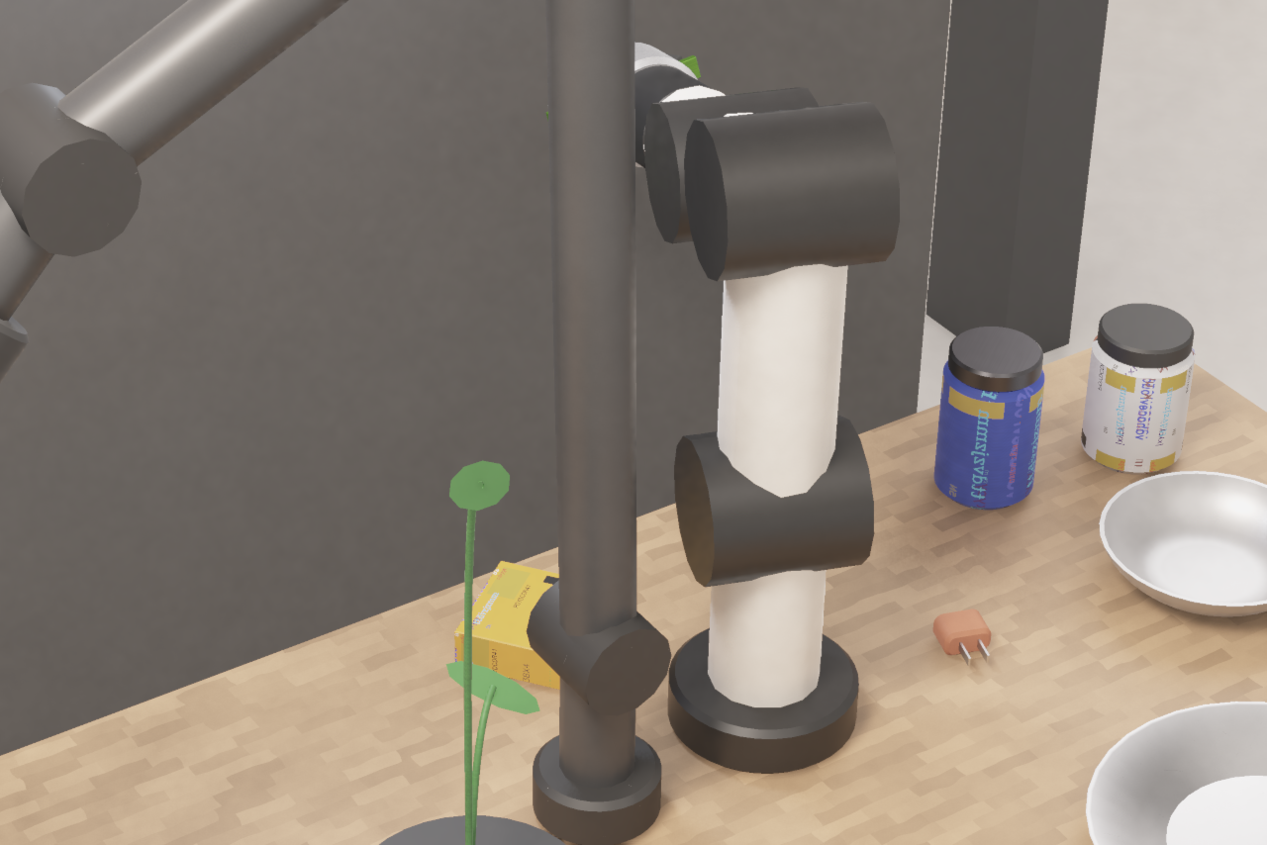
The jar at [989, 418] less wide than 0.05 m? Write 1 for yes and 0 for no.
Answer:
0
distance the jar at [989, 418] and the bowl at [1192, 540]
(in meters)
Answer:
0.16
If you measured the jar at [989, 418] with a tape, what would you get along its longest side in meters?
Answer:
0.13
